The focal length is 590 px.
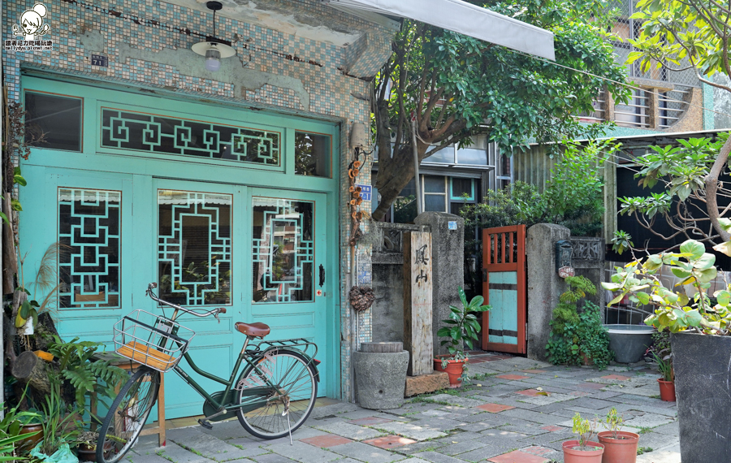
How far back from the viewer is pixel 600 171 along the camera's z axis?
1140cm

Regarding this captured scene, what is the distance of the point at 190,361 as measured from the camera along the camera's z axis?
4785mm

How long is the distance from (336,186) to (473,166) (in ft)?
24.0

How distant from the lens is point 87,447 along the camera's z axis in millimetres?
4258

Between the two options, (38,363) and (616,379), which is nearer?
(38,363)

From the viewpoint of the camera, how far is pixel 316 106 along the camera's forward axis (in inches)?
247

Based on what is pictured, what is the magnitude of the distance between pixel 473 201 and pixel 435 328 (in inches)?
259

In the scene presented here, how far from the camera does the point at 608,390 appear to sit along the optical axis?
23.1 ft

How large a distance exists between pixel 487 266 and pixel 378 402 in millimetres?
4720

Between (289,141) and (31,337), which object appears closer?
(31,337)

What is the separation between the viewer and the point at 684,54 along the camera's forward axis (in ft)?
18.1

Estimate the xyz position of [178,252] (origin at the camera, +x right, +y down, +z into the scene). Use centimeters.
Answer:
(-176, 19, 557)

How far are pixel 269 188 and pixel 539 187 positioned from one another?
838 cm

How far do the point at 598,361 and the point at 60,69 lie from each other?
7600 mm

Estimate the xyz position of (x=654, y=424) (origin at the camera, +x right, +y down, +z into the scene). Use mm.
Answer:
(2673, 1786, 5492)

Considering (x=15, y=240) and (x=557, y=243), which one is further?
(x=557, y=243)

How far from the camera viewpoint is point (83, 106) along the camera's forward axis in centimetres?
505

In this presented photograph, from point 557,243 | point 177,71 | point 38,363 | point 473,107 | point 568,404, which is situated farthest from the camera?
point 557,243

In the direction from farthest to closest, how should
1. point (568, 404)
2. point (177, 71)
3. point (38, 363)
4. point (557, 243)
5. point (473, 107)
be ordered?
point (557, 243) > point (473, 107) > point (568, 404) > point (177, 71) > point (38, 363)

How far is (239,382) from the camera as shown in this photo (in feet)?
16.4

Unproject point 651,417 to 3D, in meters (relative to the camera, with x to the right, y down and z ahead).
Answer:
(2.78, 1.80, 5.76)

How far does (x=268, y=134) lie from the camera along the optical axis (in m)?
6.18

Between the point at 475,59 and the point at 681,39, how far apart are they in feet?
8.67
